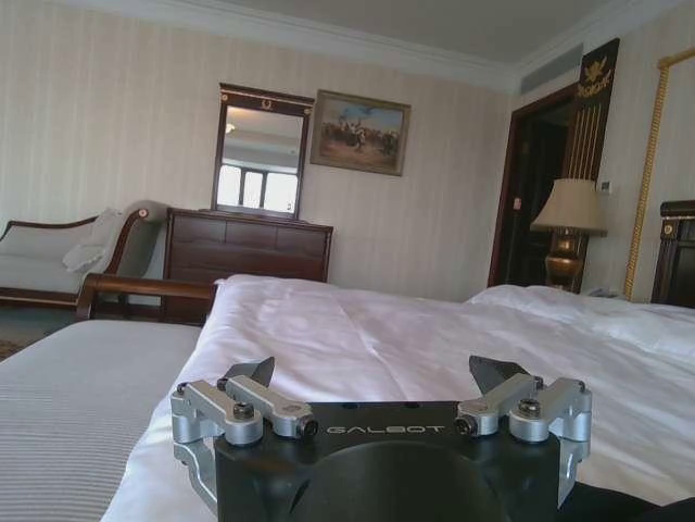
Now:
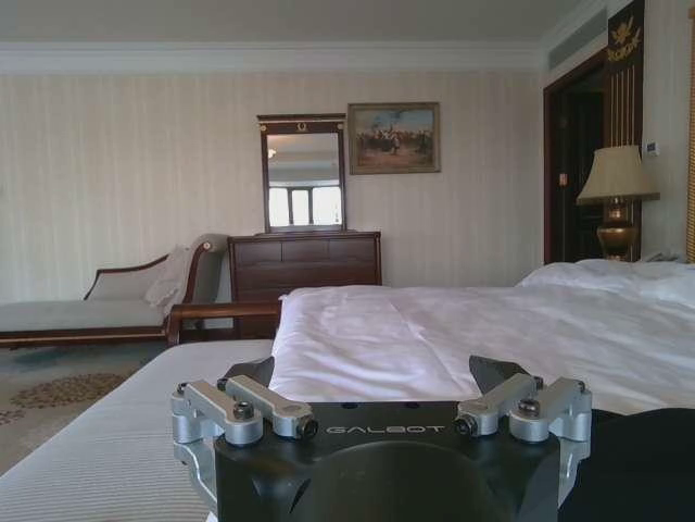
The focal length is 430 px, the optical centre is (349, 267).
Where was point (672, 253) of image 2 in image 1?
[611, 291]
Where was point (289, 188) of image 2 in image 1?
[243, 168]
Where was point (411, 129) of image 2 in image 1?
[378, 128]
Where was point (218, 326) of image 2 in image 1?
[145, 303]
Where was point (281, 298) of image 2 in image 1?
[217, 282]
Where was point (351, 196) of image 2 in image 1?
[307, 185]
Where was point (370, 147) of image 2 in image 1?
[335, 138]
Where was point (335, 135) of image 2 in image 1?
[300, 119]
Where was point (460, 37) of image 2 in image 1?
[441, 45]
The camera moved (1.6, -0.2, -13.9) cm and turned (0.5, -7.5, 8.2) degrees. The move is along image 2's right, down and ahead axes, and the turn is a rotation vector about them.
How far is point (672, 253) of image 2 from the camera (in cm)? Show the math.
In image 1: (611, 291)
Lens distortion: small
Without the rotation = (611, 291) rotated by (-0.5, 7.5, -8.2) degrees = (696, 252)
Shift in x = 696 - 672 = 24 px
Pixels from centre = 696 - 349 = 347 px
Depth = (focal length * move right - pixels from centre * move ahead) / shift = (430 * 1.6 - 347 * (-13.9)) / 24 = (688 - (-4823.3)) / 24 = 5511.3 / 24 = 229.6 cm
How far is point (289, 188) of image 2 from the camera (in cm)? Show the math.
In image 1: (243, 168)
Lens distortion: small
Without the rotation = (243, 168) rotated by (-0.5, 7.5, -8.2) degrees = (289, 186)
Shift in y = 186 - 188 = -2 px, too small to triangulate
Estimated depth: about 366.2 cm
